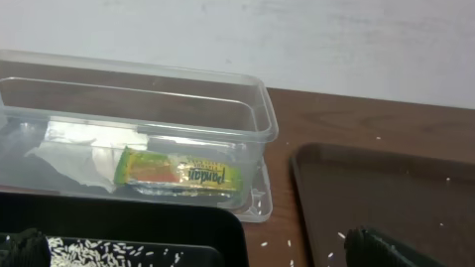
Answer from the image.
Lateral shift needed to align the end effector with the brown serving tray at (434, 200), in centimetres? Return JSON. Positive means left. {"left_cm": -27.8}
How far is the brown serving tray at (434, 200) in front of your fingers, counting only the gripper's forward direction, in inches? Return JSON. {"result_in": 9.0}
